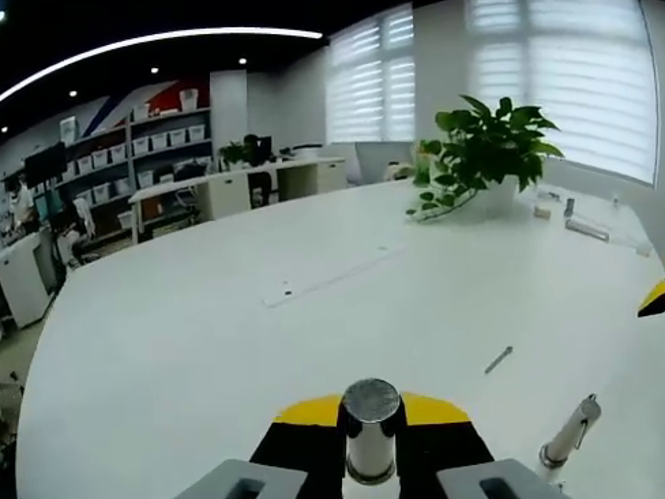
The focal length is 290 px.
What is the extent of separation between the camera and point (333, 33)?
341.3 centimetres

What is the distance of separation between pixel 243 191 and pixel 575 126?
2.970m

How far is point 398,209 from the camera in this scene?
0.840 meters

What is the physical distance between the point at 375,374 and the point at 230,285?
29.4 cm

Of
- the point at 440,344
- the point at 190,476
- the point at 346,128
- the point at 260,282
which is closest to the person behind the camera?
the point at 190,476

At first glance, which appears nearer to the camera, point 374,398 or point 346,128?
point 374,398

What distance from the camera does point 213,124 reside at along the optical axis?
4342 mm

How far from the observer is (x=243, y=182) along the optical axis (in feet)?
8.717

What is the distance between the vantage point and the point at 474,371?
0.242 meters

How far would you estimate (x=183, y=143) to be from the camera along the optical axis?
13.378ft

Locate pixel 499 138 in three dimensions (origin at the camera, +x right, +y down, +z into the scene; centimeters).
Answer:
(41.9, -29.8, 61.7)

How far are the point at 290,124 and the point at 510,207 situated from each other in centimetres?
471.1

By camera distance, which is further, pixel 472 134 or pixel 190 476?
pixel 472 134

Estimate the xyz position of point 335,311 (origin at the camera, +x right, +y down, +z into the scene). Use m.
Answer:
(0.004, 0.080, 0.369)

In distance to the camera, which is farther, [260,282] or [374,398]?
[260,282]

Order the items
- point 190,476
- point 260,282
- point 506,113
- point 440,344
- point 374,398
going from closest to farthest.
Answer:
point 374,398 < point 190,476 < point 440,344 < point 260,282 < point 506,113

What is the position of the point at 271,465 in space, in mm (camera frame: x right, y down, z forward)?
(-18, 57, 60)

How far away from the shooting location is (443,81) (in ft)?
7.608

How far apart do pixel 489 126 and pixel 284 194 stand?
131.15 inches

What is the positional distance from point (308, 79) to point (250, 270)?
4.583 metres

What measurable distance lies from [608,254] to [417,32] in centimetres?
299.2

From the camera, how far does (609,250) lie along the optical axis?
0.483m

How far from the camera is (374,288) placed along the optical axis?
41.7cm
